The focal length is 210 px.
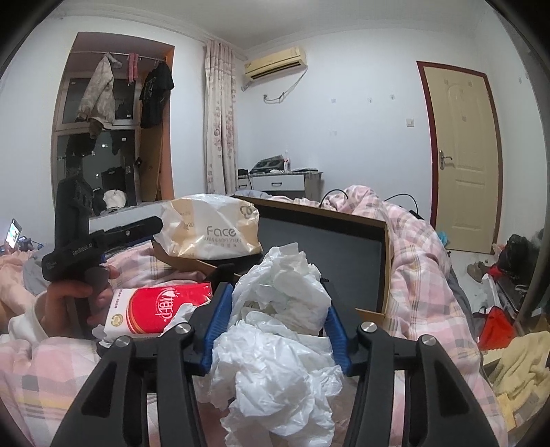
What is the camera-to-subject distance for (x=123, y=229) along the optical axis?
0.539ft

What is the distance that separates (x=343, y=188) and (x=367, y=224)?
195.3cm

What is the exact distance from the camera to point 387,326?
187 mm

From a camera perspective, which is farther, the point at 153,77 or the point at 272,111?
the point at 272,111

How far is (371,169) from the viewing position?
6.323 feet

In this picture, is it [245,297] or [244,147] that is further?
[244,147]

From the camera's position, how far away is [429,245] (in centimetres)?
43.1

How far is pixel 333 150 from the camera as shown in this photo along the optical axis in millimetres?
2065

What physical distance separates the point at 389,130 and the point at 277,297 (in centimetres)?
226.2

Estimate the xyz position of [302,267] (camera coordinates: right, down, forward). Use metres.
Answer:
(0.015, 0.016, 0.108)

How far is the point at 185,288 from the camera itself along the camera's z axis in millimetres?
141

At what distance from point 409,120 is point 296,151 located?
1323 mm

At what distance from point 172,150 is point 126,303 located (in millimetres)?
1903

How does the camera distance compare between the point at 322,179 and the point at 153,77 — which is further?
the point at 322,179

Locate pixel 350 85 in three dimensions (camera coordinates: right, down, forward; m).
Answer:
(0.819, -1.602, 1.732)

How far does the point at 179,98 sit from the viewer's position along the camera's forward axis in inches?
61.33

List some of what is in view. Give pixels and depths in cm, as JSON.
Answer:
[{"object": "box", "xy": [327, 241], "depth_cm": 32.4}, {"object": "crumpled white plastic bag", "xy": [278, 330], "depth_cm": 9.3}, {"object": "red tissue pack", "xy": [155, 306], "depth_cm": 12.3}]

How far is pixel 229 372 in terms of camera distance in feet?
0.229
